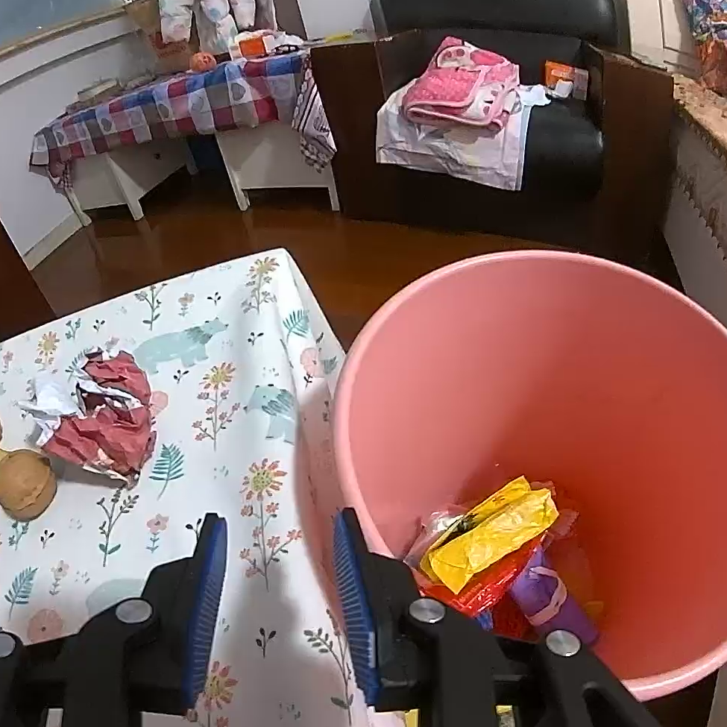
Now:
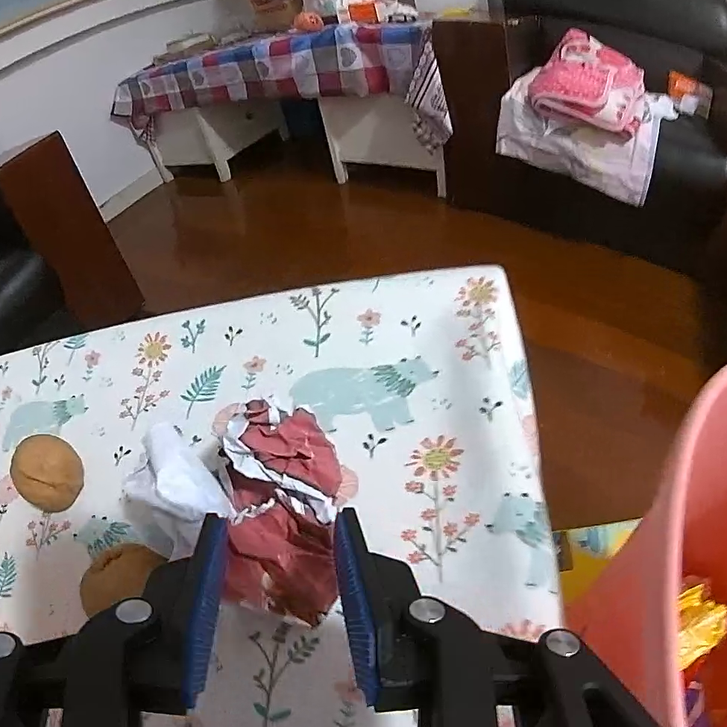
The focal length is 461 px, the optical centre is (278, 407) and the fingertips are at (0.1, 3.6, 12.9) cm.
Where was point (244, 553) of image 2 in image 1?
[84, 433]
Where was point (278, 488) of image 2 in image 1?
[106, 396]
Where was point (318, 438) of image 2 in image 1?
[133, 367]
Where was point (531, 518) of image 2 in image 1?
[273, 398]
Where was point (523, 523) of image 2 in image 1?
[266, 401]
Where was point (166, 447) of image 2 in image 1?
[44, 383]
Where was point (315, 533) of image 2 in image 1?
[126, 417]
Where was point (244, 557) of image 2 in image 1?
[85, 436]
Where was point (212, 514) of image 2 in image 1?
[66, 415]
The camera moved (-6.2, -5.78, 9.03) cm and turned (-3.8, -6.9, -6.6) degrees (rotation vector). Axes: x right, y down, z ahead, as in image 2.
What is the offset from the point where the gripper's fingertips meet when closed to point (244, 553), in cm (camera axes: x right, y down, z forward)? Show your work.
Match in image 1: (84, 433)
Lens distortion: small
Without the rotation = (84, 433) rotated by (3.8, 6.9, 6.6) degrees = (147, 384)
Disparity in y = 384 - 553 = -169 px
Pixels from centre = 384 - 407 = -23 px
Depth = (focal length * move down - pixels from centre * move ahead) / disparity = (461 * (-5.78) - (-23) * 9.03) / (-169) = (-2664.58 - (-207.69)) / (-169) = -2456.89 / (-169) = 14.5 cm
Right of the camera: about -1.1 cm
Down from the camera: about 4.8 cm
Offset = (right, down, depth) - fingertips = (-1.1, 4.8, 14.5) - (0.1, 3.6, 12.9) = (-1.2, 1.2, 1.6) cm
Between the fingers? maybe
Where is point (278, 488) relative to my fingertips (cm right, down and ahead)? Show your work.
Match in image 1: (106, 396)
Lens distortion: small
Without the rotation = (106, 396) rotated by (3.8, 6.9, 6.6) degrees = (170, 350)
Disparity in y = 350 - 488 = -138 px
Pixels from centre = 350 - 407 = -57 px
Depth = (focal length * move down - pixels from centre * move ahead) / disparity = (461 * (-5.78) - (-57) * 9.03) / (-138) = (-2664.58 - (-514.71)) / (-138) = -2149.87 / (-138) = 15.6 cm
Right of the camera = (x - centre x) * depth / focal length = (278 - 278) * 15.6 / 461 = 0.0 cm
Down from the camera = (y - centre y) * depth / focal length = (488 - 407) * 15.6 / 461 = 2.7 cm
Offset = (right, down, depth) - fingertips = (0.0, 2.7, 15.6) - (0.1, 3.6, 12.9) = (-0.1, -0.9, 2.7) cm
Between the fingers? no
